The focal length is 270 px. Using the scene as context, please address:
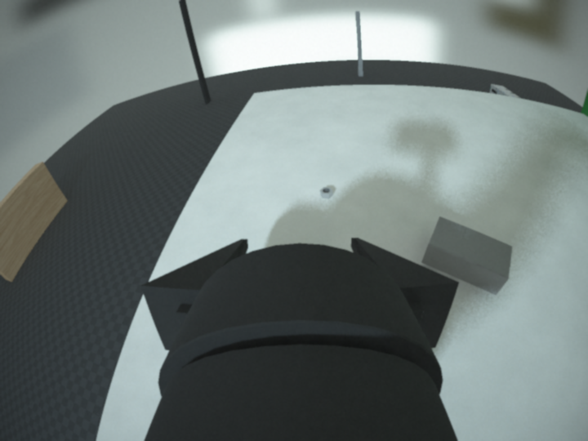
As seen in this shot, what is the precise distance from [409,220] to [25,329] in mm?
1876

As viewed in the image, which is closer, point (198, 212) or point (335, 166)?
point (198, 212)

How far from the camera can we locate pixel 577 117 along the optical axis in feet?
1.11

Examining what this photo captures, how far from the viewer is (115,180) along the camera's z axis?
1.86 metres

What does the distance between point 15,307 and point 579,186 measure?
2.38 metres

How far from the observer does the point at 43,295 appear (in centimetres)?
107.1

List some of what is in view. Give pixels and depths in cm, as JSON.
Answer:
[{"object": "nut", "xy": [326, 193], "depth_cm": 22.2}, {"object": "block", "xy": [469, 256], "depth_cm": 14.0}]

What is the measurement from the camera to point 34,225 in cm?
143.4

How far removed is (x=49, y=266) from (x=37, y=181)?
2.615 feet

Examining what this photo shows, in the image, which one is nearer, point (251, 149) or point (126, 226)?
point (251, 149)

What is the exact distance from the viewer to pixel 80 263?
4.026 ft

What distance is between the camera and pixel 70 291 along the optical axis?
3.539ft

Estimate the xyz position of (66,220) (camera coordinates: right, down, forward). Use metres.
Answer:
(-1.786, -0.003, 1.586)

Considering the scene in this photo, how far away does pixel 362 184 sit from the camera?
0.23 metres

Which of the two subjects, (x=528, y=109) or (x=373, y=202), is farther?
(x=528, y=109)

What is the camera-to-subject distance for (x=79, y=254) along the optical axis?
4.212 ft

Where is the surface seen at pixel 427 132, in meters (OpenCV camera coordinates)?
(0.165, -0.109, 0.293)

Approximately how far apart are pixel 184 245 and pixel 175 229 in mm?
26
